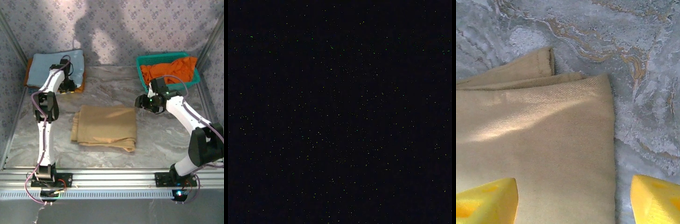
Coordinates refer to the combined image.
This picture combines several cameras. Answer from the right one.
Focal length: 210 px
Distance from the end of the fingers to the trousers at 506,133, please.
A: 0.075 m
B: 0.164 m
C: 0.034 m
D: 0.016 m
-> B: 0.164 m
